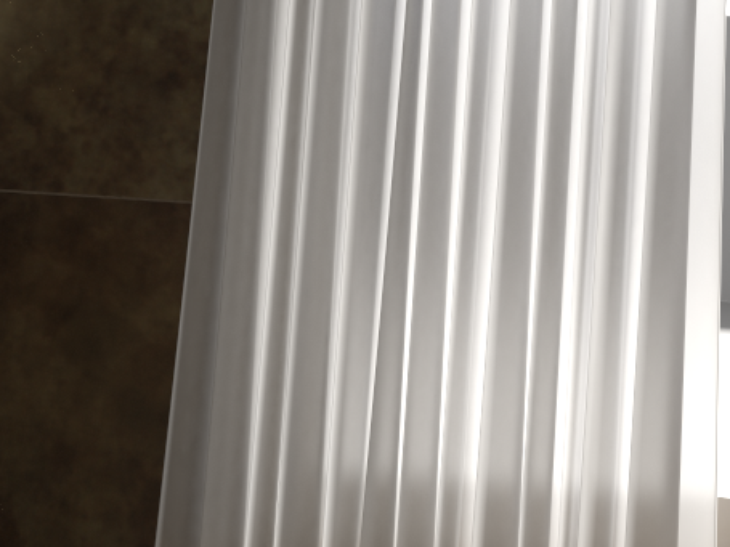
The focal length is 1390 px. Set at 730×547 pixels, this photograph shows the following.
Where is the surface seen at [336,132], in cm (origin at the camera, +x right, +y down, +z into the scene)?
(-3, -13, 131)

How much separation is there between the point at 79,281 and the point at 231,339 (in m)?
0.18

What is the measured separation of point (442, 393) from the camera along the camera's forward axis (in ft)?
4.48

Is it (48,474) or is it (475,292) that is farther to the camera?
(48,474)

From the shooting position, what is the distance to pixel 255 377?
138 centimetres

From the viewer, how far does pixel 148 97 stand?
1382 millimetres

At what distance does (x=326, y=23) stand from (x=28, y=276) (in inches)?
15.2

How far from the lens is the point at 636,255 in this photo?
1.33 metres

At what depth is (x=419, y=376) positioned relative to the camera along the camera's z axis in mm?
1319

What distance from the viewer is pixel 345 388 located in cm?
133

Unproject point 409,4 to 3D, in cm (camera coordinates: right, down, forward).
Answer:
(4, -25, 129)

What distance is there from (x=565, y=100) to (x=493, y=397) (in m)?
0.28

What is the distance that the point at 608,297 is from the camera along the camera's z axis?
4.24 feet

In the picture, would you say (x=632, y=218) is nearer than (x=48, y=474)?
Yes

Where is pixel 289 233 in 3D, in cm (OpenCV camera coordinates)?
(-7, -4, 133)

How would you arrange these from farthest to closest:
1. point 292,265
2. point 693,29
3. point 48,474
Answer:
point 48,474 → point 292,265 → point 693,29

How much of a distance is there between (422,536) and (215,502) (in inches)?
7.5

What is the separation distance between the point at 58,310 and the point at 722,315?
2488 mm

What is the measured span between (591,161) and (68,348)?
54cm

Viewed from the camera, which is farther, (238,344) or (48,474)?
(48,474)

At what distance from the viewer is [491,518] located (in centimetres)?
132

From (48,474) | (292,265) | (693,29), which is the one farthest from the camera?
(48,474)

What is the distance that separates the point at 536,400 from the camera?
1311mm
